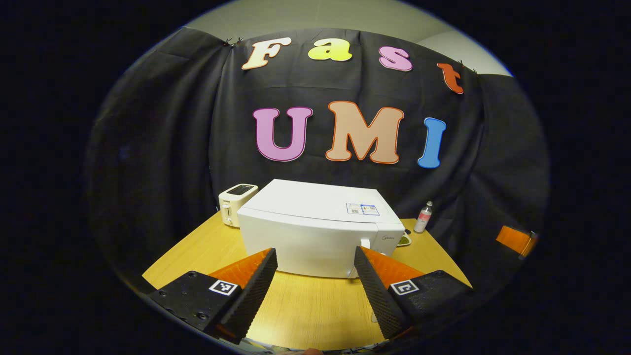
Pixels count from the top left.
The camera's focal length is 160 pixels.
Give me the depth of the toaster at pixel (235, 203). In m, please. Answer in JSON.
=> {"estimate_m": 0.560}
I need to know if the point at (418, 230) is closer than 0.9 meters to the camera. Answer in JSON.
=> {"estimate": true}
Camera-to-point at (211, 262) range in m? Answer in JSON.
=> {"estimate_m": 0.357}
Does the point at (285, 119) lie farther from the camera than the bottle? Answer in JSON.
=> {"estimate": true}
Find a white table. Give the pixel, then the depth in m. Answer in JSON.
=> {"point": null, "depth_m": null}
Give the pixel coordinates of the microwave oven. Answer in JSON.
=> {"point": [315, 231]}
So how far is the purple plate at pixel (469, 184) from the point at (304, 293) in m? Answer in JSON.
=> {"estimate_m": null}
